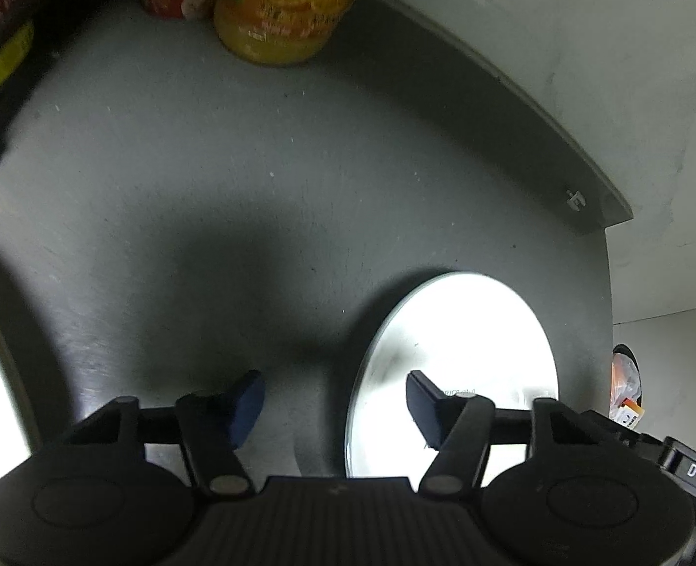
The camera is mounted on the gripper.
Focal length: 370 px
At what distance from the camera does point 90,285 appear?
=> About 5 in
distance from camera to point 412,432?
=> About 7 in
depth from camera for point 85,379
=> About 5 in
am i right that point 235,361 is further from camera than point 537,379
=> No
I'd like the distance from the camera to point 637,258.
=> About 18 in
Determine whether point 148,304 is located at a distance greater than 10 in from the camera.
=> No
